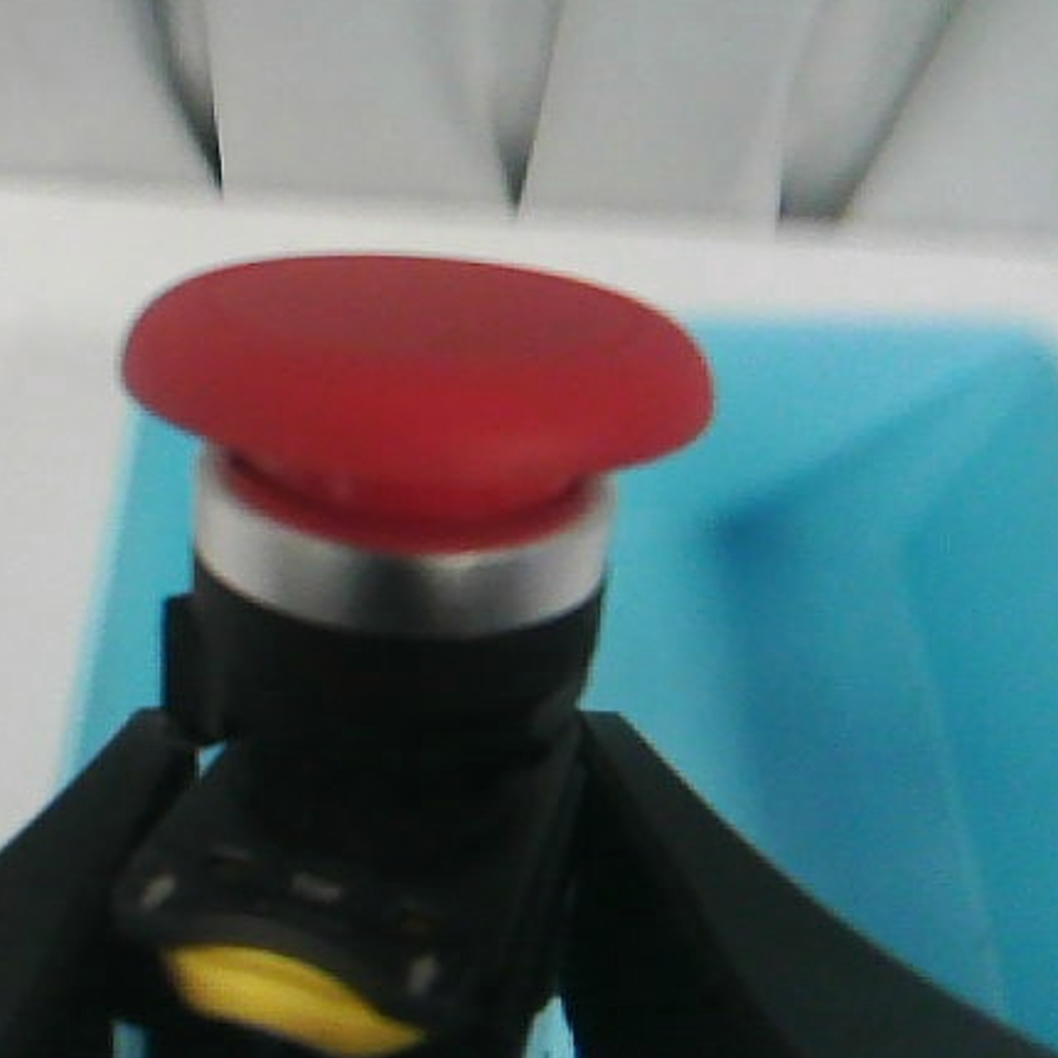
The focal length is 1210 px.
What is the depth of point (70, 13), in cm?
40.2
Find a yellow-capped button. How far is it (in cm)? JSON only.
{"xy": [264, 990], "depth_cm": 7.8}
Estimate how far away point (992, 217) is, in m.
0.46
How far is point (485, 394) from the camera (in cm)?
7.9
